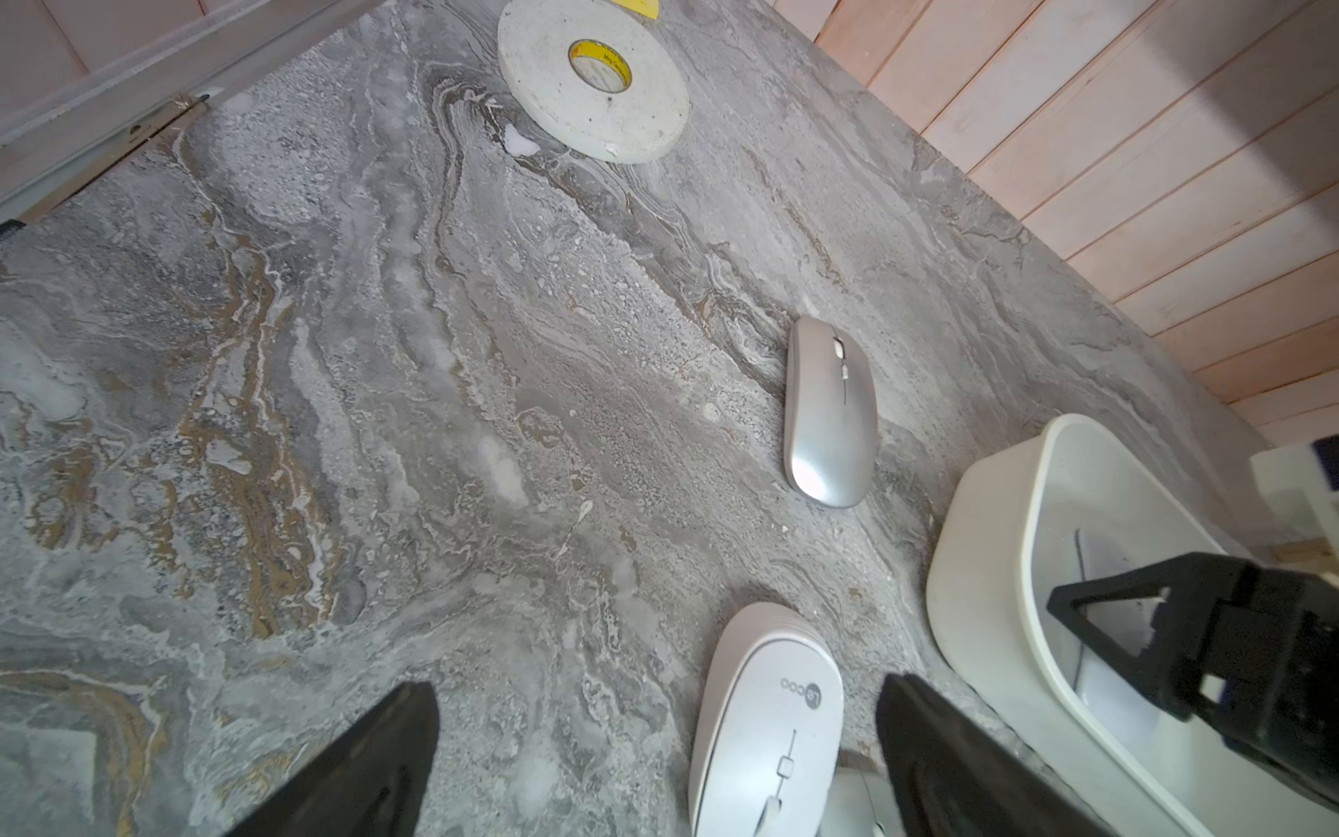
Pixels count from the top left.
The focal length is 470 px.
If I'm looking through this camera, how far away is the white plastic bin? The depth is 22.5 cm.
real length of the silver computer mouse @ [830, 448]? close to 10.2 cm
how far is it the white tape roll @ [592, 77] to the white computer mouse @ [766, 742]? I get 35.3 cm.
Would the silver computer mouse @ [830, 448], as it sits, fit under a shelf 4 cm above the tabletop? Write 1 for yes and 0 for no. 1
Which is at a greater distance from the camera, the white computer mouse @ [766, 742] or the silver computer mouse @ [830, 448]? The silver computer mouse is the farther one.
